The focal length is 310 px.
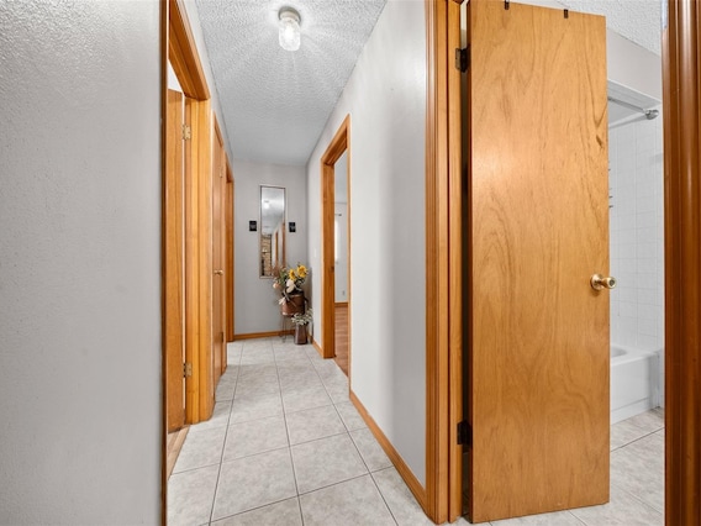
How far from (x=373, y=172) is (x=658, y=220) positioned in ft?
7.27

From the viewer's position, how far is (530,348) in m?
1.21

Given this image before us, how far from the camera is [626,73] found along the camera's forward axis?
1928 mm

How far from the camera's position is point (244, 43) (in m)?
2.04

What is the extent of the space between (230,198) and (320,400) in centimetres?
278

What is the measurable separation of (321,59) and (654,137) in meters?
2.56

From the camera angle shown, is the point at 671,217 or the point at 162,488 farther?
the point at 162,488

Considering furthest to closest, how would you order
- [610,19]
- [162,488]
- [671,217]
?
[610,19], [162,488], [671,217]

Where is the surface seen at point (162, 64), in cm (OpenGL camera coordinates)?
(-63, 66, -107)

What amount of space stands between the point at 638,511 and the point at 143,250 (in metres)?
2.06

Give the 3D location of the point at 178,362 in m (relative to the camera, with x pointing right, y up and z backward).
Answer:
(-1.03, -0.60, -1.92)

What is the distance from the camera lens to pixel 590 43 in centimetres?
122

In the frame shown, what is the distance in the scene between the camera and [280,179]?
175 inches

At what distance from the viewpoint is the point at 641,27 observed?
179 cm

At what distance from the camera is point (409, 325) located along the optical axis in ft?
4.71

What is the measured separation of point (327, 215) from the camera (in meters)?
3.25

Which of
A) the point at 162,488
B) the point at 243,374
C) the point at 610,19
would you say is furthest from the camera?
the point at 243,374

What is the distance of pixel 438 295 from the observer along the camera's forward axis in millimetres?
1187

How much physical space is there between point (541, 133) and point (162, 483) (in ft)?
6.06

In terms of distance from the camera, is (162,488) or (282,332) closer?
(162,488)

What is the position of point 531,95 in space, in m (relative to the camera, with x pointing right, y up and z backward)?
(0.72, 0.66, -1.20)

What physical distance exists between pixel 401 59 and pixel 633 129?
2.21 meters

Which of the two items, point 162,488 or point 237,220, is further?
point 237,220
